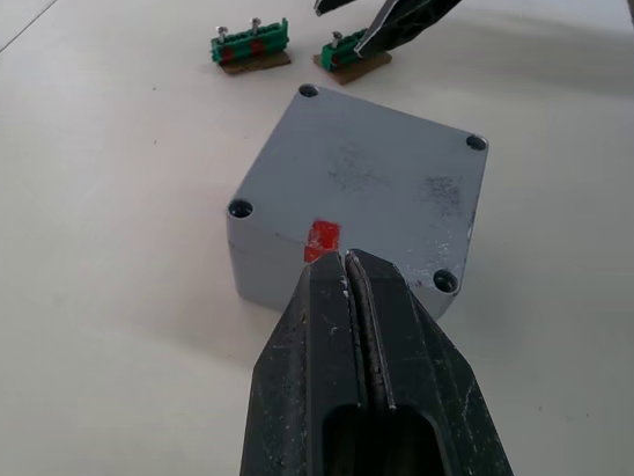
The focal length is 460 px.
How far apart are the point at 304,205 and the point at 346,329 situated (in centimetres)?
8.8

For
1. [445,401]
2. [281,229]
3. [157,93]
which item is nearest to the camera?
[445,401]

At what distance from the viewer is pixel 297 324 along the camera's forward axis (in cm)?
7.0

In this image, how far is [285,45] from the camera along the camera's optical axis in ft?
0.908

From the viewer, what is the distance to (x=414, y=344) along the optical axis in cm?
6.5

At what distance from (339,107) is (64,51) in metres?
0.202

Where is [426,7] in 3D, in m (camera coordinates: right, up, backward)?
(0.054, 0.114, -0.223)

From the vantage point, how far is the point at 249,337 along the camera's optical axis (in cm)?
18.2

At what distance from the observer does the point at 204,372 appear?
0.568ft

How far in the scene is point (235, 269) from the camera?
16.8cm

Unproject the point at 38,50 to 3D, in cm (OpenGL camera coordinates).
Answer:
(-17.3, 11.7, -27.3)

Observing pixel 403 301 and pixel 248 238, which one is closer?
pixel 403 301

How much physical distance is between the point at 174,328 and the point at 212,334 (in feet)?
0.051

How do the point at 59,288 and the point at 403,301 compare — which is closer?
the point at 403,301

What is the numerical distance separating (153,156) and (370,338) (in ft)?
0.643

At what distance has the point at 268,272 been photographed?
0.534ft

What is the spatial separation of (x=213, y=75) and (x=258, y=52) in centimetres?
3.1

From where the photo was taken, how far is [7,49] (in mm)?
271

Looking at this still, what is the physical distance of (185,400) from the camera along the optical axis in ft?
0.547

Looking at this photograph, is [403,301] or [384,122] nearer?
[403,301]

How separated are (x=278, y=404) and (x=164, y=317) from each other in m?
0.137

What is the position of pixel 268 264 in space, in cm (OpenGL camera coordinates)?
(-1.7, -0.9, -15.8)

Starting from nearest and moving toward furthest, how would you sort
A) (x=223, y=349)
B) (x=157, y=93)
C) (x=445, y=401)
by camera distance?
1. (x=445, y=401)
2. (x=223, y=349)
3. (x=157, y=93)
